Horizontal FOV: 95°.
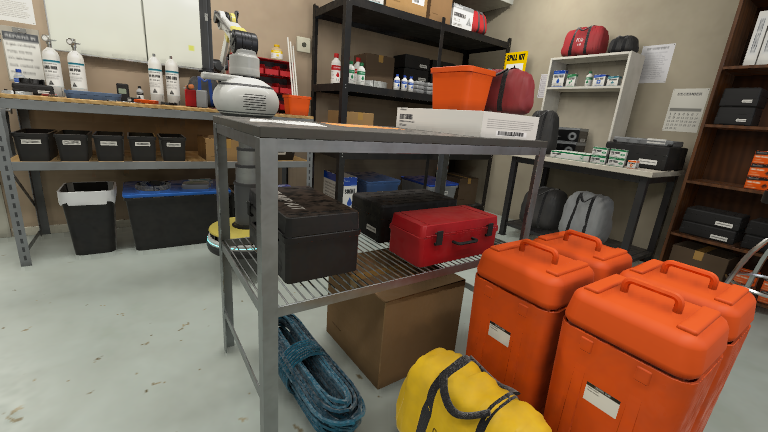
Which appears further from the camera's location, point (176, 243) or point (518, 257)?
point (176, 243)

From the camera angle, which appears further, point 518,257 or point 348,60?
point 348,60

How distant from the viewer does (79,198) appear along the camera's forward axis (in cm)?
205.1

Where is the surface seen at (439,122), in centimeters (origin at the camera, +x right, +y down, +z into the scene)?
(21.0, -35.3, 133.2)

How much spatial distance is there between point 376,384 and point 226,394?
520 millimetres

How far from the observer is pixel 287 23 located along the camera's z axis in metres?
2.941

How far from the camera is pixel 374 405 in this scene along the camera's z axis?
1.220 metres

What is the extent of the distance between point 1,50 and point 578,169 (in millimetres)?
3827

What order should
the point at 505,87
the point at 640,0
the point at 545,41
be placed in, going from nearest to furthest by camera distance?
the point at 505,87, the point at 640,0, the point at 545,41

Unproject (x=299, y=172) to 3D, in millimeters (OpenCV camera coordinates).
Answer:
(-802, -413, 3349)

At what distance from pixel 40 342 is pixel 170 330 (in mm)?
450

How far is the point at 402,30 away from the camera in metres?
3.400

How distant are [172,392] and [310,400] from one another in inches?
20.76

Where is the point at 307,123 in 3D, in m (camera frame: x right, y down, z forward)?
(-0.246, -0.297, 1.132)

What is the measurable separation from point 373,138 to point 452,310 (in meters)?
0.824

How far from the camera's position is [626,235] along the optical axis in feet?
7.917

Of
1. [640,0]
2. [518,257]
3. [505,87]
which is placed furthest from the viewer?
[640,0]

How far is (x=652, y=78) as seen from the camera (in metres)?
2.701

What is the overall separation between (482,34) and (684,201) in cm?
223.6

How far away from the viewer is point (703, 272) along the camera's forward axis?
94.7cm

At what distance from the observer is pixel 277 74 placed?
2.826 m

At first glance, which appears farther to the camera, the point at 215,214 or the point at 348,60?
the point at 348,60

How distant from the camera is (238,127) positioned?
0.912 metres
